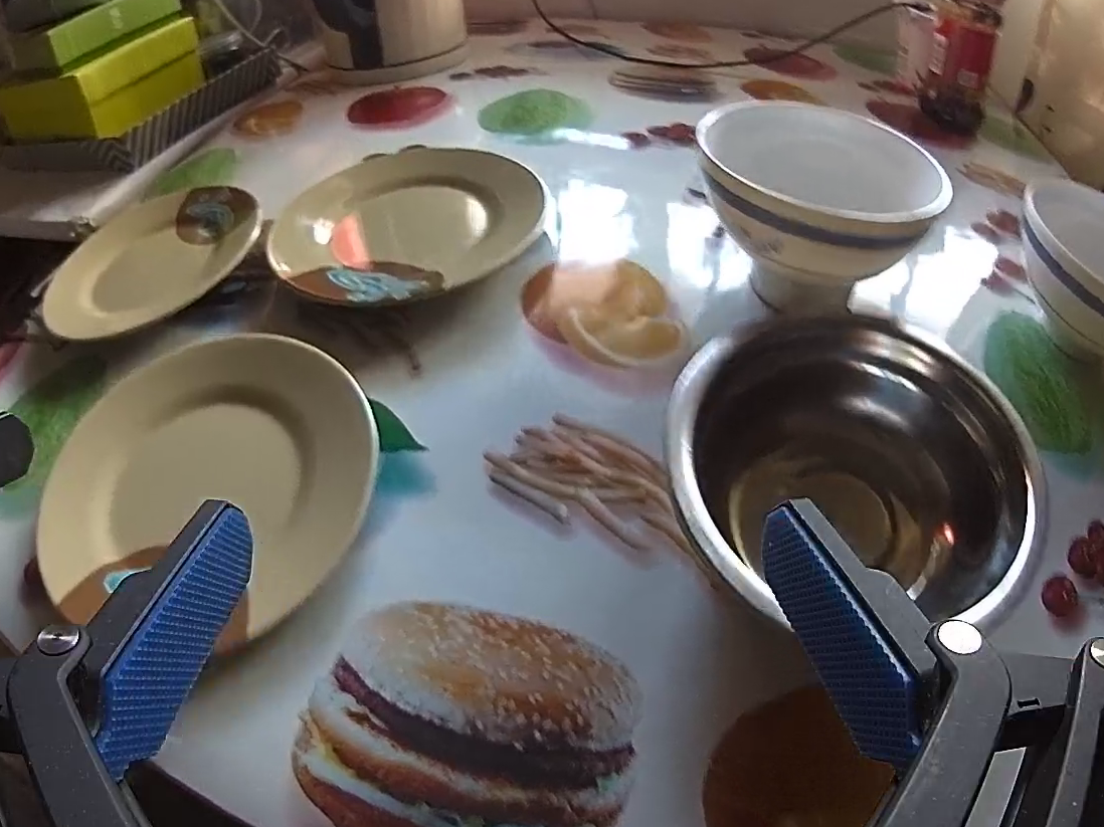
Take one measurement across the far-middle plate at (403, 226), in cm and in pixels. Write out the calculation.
Physical size ≈ 14.7 cm
Edge pixels: (272, 267), (543, 182)
Size in the image = √((543 - 272)² + (267 - 182)²) = 284 px
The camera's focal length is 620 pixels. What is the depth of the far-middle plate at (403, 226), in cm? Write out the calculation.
Distance = focal length · physical size / size in the image = 620 · 14.7 / 284 = 32.1 cm
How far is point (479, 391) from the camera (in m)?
0.24
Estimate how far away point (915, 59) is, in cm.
44.6
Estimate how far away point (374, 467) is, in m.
0.20
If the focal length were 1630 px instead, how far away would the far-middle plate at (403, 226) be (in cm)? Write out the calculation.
Distance = focal length · physical size / size in the image = 1630 · 14.7 / 284 = 84.4 cm
